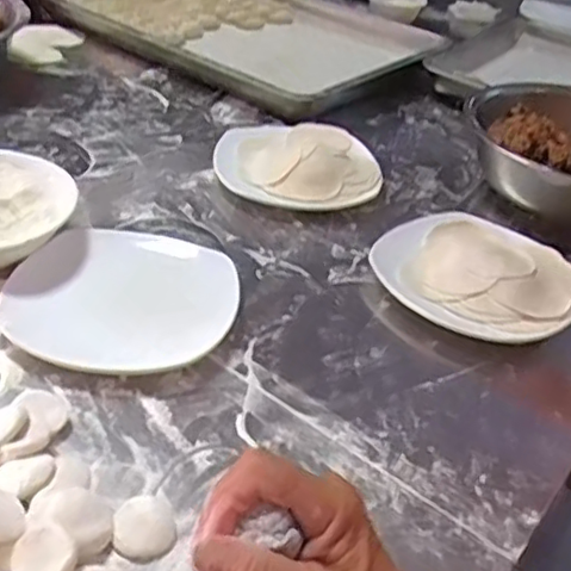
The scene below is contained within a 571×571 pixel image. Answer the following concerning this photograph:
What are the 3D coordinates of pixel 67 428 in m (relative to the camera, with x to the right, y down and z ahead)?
(-0.147, 0.096, 0.495)

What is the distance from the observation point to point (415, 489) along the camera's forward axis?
1.624ft

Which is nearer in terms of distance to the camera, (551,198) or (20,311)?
(20,311)

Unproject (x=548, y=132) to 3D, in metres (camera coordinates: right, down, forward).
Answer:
(0.283, -0.164, 0.791)

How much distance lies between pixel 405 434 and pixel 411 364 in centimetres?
8.5

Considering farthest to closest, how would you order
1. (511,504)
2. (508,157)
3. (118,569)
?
1. (508,157)
2. (511,504)
3. (118,569)

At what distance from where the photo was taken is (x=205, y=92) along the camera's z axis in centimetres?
97.9

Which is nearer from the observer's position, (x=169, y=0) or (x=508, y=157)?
(x=508, y=157)

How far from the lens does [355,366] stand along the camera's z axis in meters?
0.584

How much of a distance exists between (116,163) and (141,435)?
15.46 inches

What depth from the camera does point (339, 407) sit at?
0.552 m

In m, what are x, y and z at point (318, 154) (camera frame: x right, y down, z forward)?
(0.037, -0.144, 0.802)

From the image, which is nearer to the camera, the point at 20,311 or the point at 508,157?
the point at 20,311

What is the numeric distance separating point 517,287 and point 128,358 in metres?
0.341

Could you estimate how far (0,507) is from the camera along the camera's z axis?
41.9 centimetres

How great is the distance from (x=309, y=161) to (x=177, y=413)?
0.363 metres

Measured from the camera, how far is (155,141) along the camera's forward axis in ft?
2.818

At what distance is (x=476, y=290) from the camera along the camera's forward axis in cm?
65.0

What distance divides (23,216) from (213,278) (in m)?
0.178

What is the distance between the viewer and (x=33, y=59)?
100.2cm

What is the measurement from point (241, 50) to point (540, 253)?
709mm

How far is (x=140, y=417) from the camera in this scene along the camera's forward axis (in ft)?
1.688

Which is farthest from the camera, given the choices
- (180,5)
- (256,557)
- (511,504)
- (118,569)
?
(180,5)
